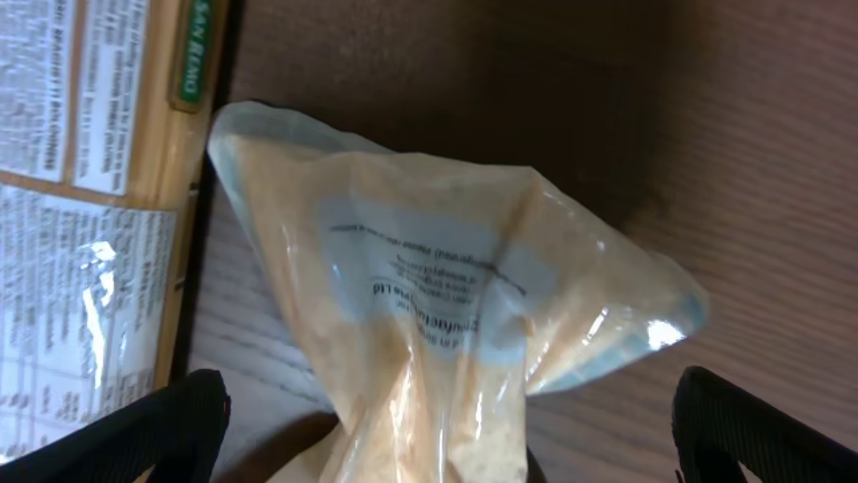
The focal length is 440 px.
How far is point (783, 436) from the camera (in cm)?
6.5
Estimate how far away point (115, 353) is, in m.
0.118
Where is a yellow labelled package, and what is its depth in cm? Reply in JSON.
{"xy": [94, 201], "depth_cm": 10.7}
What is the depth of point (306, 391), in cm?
15.0
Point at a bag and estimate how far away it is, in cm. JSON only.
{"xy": [443, 295], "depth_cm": 10.6}
